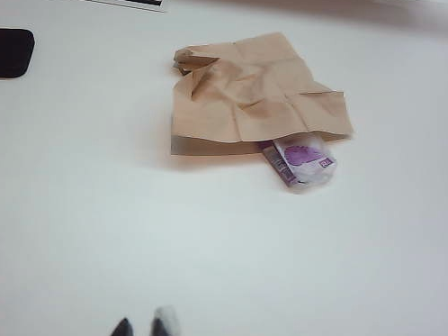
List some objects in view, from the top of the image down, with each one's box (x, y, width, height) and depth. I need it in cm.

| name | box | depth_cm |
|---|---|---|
| crumpled brown paper | [172, 33, 181, 121] | 43.7 |
| purple white snack package | [273, 133, 63, 53] | 40.2 |

